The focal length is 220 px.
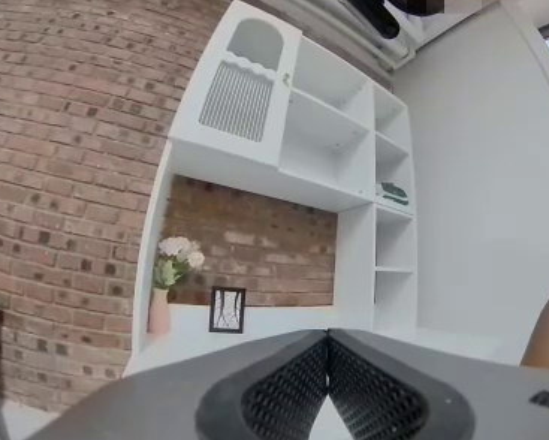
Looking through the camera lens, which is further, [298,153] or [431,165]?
[431,165]

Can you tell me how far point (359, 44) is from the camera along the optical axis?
1368 mm

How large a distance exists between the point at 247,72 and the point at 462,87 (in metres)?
1.394

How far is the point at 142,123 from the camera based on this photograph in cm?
86.8

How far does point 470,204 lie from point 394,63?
4.204 ft

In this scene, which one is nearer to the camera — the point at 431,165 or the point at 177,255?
the point at 177,255

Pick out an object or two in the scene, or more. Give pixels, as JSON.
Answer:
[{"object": "brick wall", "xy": [26, 129]}]

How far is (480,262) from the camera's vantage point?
82.5cm

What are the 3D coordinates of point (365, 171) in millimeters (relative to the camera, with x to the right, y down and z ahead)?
(388, -213, 900)

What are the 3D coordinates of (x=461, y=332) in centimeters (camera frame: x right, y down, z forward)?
(93.4, 61.2, 84.0)

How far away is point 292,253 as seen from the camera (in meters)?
1.035

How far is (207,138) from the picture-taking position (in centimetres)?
60.6

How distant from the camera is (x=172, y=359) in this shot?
48.4 cm

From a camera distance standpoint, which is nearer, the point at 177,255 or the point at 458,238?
the point at 177,255

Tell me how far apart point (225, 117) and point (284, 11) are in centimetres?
134.6

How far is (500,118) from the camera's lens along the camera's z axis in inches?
30.79

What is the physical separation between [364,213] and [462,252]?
2.136ft

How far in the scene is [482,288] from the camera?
0.793 m
